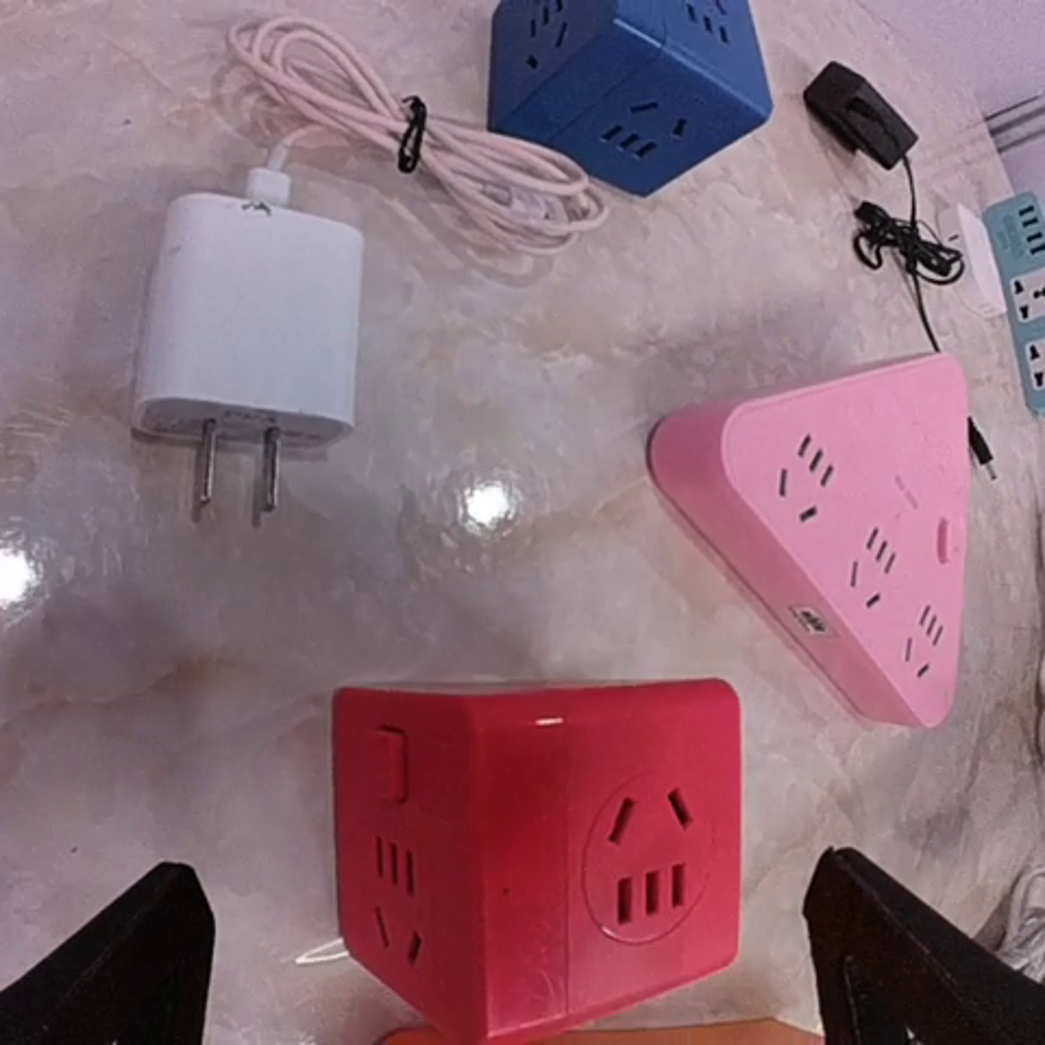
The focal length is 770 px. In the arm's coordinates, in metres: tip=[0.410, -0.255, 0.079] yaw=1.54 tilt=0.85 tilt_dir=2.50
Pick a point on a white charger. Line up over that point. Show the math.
White charger: at (249, 342)
Where the gripper would land: (432, 873)
Error right in the picture ≈ -0.027 m
Error up in the picture ≈ 0.089 m
Picture right, in the arm's axes = (cos(yaw), sin(yaw)) = (cos(1.54), sin(1.54)) = (0.031, 1.000)
Picture up, in the arm's axes = (-sin(yaw), cos(yaw)) = (-1.000, 0.031)
Move = error right × picture right + error up × picture up = -0.027 × (0.031, 1.000) + 0.089 × (-1.000, 0.031) = (-0.090, -0.024) m
Goal = tip + move = (0.410, -0.255) + (-0.090, -0.024) = (0.320, -0.279) m
Length of the move = √((-0.090)² + (-0.024)²) = 0.093 m
Lined up to begin with (within 0.02 m)? 0.093 ≥ 0.02, so no
